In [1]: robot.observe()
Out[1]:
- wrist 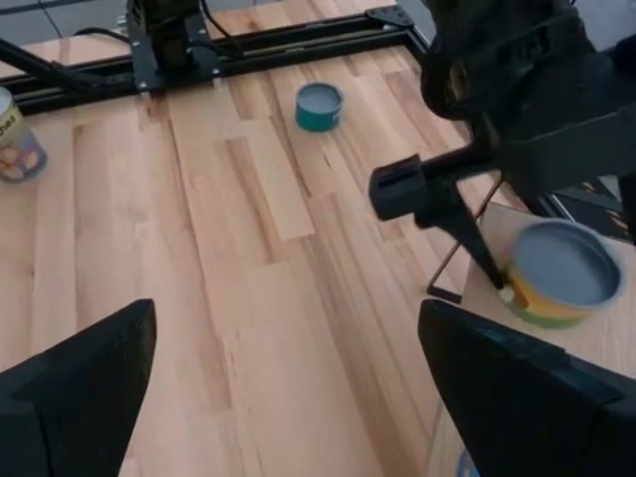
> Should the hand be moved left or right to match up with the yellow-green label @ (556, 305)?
Right.
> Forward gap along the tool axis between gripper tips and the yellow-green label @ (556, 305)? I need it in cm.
13.5 cm.
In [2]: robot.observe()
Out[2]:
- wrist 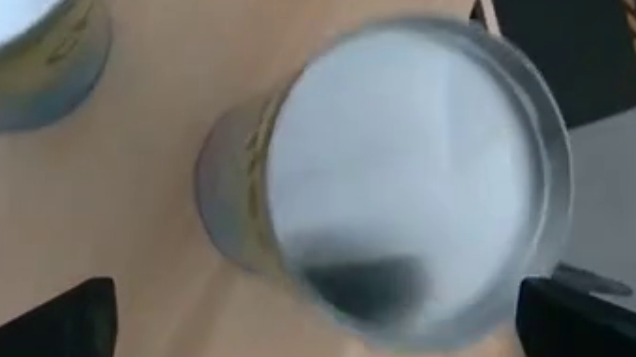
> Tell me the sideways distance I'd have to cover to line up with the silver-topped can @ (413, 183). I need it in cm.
Right: 1.9 cm.
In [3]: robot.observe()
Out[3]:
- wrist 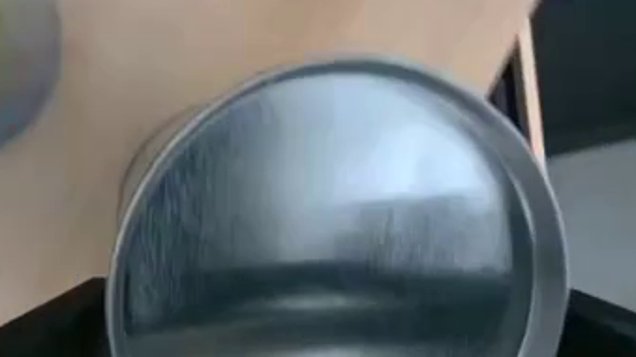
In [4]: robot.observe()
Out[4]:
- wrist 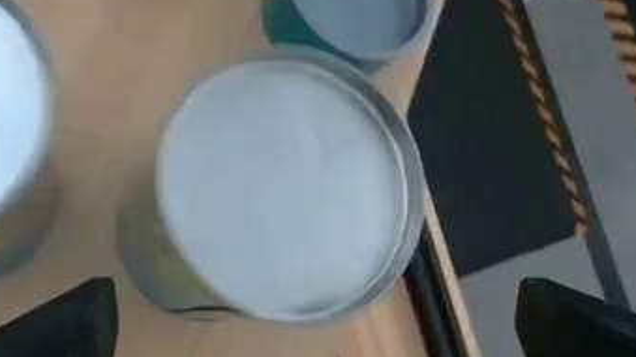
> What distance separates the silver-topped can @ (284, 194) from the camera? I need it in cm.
14.5 cm.
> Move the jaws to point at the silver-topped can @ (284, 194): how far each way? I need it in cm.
Left: 0.8 cm, then up: 0.5 cm.
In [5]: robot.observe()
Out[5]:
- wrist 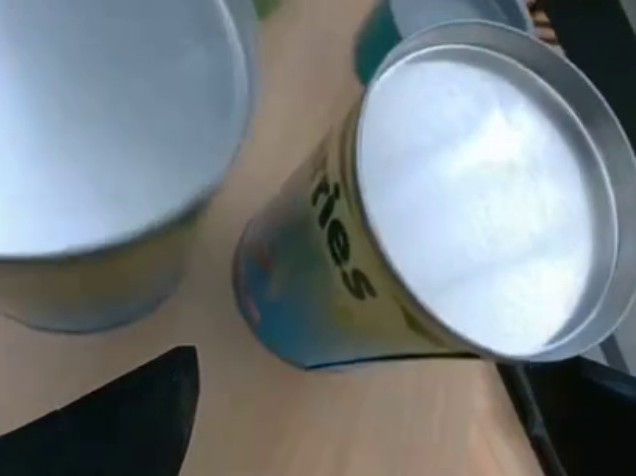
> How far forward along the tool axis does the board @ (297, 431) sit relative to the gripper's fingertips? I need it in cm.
4.7 cm.
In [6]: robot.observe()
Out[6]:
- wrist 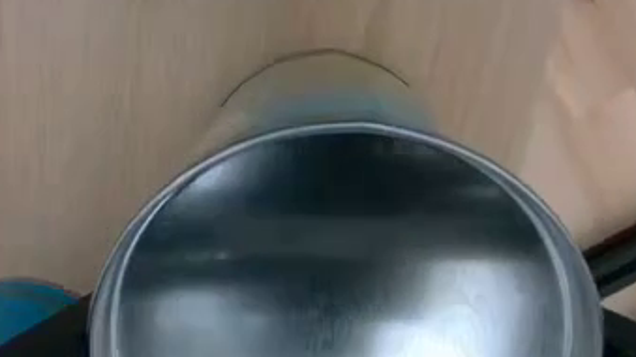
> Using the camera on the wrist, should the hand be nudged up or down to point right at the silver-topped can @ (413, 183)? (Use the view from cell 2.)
Up.
